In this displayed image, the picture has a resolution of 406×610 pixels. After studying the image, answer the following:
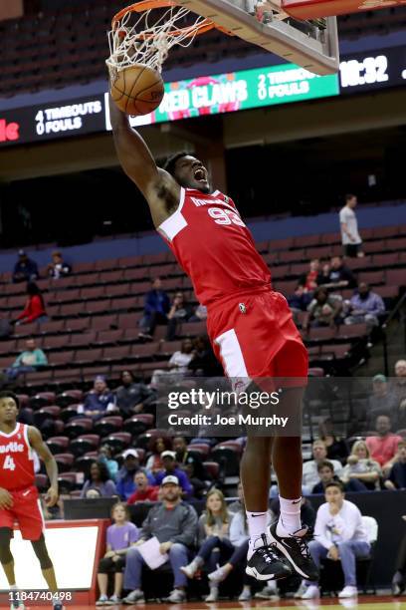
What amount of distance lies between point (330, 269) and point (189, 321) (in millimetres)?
2509

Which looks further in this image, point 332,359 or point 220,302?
point 332,359

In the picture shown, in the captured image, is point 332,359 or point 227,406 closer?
point 227,406

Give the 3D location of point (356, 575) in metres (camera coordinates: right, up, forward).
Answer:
(1.55, -2.72, 11.73)

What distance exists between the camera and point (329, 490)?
1133 centimetres

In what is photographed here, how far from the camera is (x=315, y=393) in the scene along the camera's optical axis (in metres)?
6.38

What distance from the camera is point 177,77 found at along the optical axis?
848 inches

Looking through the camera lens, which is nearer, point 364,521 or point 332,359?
point 364,521

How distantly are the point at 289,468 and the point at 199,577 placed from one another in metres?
6.76

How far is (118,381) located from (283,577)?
509 inches

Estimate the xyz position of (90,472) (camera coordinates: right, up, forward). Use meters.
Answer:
(-1.44, -2.13, 14.81)

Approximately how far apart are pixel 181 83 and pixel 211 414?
16474 mm

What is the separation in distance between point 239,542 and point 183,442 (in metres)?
2.36

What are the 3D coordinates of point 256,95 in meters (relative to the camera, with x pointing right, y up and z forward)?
(0.96, 3.79, 21.08)

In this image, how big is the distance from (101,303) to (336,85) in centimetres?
583

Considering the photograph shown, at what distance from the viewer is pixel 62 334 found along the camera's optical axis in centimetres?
2127

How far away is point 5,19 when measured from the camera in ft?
88.1

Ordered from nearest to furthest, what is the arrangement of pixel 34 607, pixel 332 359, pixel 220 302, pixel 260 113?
pixel 220 302, pixel 34 607, pixel 332 359, pixel 260 113

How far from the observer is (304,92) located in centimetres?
2073

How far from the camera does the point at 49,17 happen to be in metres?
26.0

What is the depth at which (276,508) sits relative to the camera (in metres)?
11.6

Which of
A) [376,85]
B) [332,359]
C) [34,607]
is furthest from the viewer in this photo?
[376,85]

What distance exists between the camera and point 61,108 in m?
22.9
